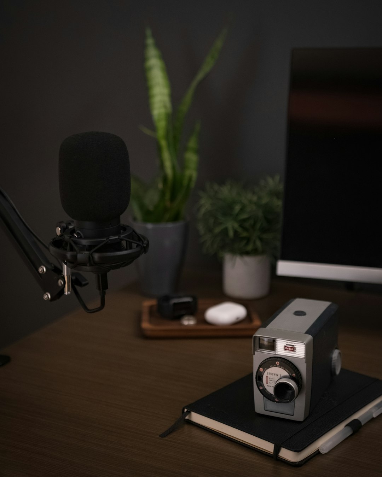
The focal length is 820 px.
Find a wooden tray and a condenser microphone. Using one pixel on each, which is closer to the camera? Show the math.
Wooden tray: at (201, 326), depth ≈ 133.3 cm
Condenser microphone: at (95, 207), depth ≈ 96.0 cm
Depths: 96.0 < 133.3
Answer: condenser microphone
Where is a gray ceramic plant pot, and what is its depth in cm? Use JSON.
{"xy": [162, 256], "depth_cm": 149.8}
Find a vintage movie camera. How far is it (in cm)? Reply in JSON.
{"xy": [295, 358], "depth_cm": 102.4}
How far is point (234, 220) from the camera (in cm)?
146.4
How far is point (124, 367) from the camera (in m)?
1.23
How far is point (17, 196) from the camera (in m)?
1.85
